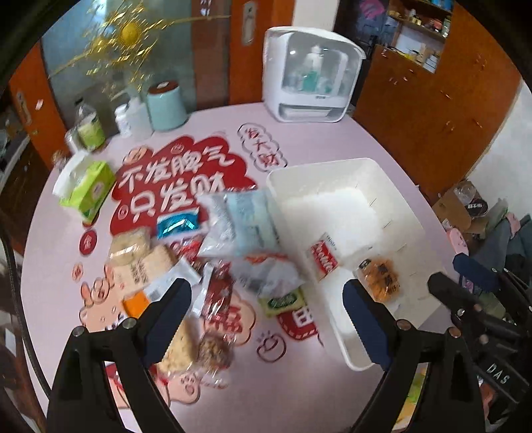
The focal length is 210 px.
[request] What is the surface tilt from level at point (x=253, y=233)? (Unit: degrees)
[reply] approx. 30 deg
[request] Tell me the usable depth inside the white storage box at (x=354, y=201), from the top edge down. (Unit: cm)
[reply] approx. 8 cm
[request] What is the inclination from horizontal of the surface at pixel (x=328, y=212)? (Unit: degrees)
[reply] approx. 2 deg
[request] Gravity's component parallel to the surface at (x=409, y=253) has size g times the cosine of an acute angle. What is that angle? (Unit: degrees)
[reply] approx. 3 deg
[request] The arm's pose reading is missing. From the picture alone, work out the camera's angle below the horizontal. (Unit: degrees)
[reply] approx. 56 deg
